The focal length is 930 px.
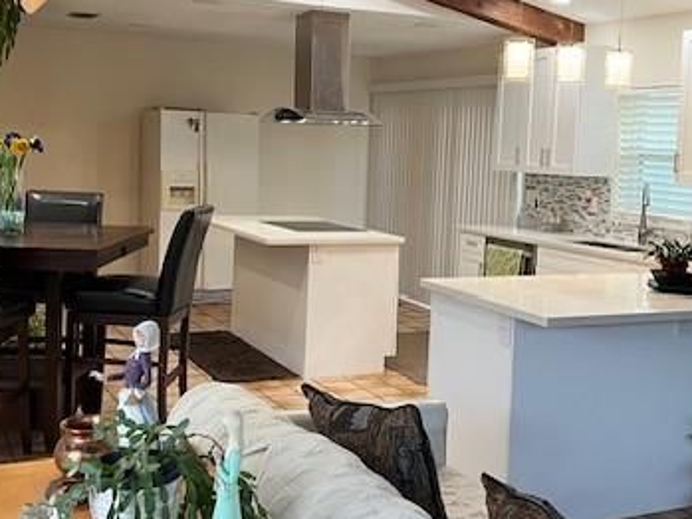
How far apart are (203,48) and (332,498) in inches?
282

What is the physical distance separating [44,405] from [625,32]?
4.40 meters

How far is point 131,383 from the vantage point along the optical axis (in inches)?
73.4

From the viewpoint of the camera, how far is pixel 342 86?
633 cm

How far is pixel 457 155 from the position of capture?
8057 millimetres

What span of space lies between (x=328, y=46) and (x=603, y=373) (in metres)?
3.29

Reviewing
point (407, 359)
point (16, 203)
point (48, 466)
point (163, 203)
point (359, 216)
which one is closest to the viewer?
point (48, 466)

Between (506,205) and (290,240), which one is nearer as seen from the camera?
(290,240)

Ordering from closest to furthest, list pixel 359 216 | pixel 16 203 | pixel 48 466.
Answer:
pixel 48 466
pixel 16 203
pixel 359 216

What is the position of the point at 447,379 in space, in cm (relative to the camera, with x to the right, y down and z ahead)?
(42, 49, 388)

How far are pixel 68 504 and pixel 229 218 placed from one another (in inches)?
194

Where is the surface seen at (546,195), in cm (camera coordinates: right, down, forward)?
(152, -49, 702)

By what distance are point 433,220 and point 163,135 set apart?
250 centimetres

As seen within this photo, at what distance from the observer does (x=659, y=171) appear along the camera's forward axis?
604 cm

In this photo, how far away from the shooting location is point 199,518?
5.94 feet

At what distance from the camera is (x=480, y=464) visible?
12.0ft

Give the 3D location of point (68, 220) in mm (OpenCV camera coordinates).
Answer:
(-1553, -219, 5262)

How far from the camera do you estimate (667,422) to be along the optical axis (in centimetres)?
381

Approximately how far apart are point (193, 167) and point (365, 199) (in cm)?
210

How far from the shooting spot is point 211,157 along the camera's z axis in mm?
8075

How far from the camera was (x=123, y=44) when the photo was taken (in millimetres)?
8219

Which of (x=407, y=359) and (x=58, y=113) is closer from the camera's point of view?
(x=407, y=359)
